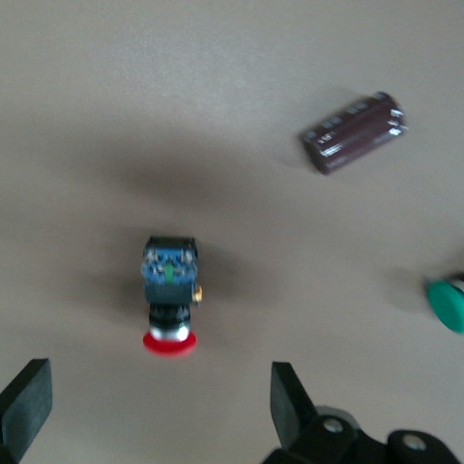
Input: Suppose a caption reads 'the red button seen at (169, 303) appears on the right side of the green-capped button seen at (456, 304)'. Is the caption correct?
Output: No.
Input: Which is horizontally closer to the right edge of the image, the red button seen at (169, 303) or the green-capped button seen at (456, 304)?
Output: The green-capped button.
